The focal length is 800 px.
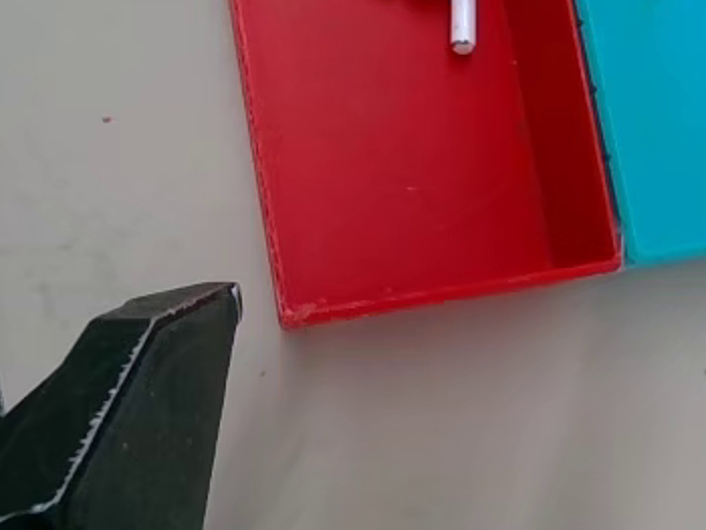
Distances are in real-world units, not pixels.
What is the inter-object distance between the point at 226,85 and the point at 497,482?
0.117 meters

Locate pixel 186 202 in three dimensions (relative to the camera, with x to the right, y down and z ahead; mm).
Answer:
(-38, -15, 191)

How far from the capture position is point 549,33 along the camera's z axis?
193mm

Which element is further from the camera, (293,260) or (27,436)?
(293,260)

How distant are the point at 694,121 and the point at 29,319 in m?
0.179

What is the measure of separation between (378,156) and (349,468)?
76mm

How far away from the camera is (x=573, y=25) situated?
0.184 meters

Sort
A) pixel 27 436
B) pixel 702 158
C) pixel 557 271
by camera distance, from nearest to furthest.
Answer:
pixel 27 436, pixel 557 271, pixel 702 158

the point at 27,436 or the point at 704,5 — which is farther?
the point at 704,5

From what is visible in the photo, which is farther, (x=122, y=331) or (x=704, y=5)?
(x=704, y=5)

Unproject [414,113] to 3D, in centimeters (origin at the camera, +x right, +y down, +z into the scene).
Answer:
(1.6, -3.9, 20.3)

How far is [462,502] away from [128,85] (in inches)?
5.01

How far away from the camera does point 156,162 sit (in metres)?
0.191

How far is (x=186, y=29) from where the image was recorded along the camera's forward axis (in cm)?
19.7

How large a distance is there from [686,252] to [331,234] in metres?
0.086

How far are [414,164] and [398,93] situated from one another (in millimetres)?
19

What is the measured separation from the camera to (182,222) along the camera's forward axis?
0.190 m

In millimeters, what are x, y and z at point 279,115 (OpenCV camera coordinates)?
(-17, -36, 196)

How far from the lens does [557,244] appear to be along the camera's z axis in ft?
0.654

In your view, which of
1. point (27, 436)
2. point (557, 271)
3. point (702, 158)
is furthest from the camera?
point (702, 158)

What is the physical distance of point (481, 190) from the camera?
0.203m

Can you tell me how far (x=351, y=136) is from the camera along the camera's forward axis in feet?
0.651

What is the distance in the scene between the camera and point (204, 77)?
0.642 feet
